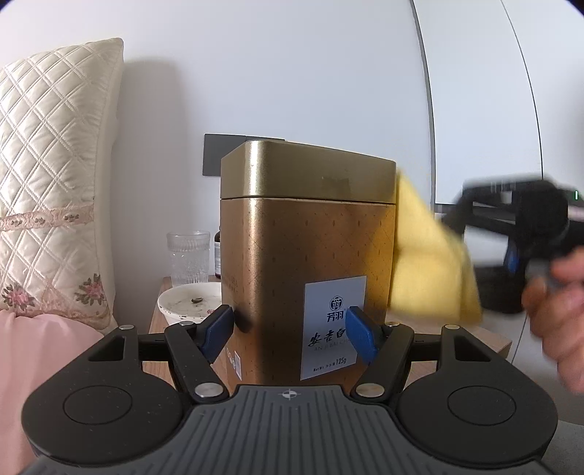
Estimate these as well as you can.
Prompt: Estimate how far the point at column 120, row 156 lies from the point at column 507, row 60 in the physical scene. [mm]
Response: Approximately 1192 millimeters.

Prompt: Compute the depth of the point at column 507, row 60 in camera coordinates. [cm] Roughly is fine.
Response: Somewhere near 57 centimeters.

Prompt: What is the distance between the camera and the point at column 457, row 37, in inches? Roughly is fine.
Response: It's 28 inches away.

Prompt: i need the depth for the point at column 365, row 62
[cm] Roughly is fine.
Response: 80 centimeters or so.

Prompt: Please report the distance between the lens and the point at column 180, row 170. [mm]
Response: Maybe 667 millimeters.

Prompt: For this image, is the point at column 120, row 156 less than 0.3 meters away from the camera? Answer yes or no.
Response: No.

